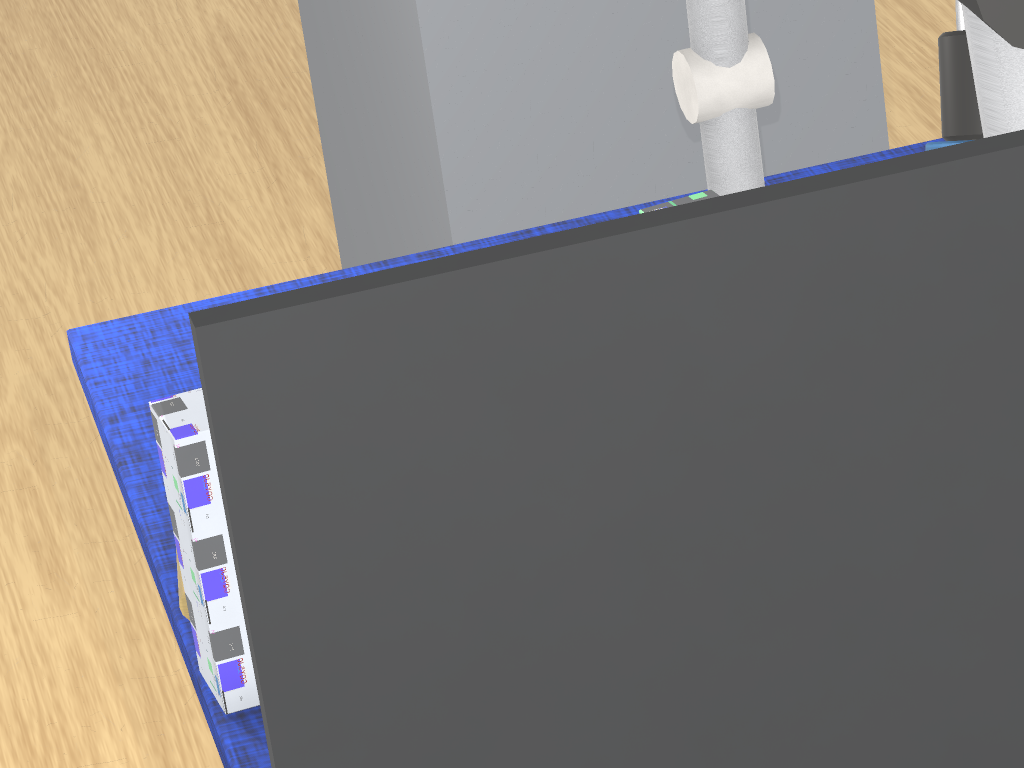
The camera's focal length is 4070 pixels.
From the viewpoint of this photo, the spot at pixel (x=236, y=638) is two hundred fifty-two centimetres away.
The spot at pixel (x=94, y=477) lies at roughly four hundred ninety-six centimetres from the camera.
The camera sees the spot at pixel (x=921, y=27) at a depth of five hundred ninety-nine centimetres.
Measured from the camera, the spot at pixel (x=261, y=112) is six hundred four centimetres away.
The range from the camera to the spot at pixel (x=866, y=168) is two hundred two centimetres.
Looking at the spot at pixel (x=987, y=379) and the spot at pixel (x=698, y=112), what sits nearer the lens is the spot at pixel (x=987, y=379).
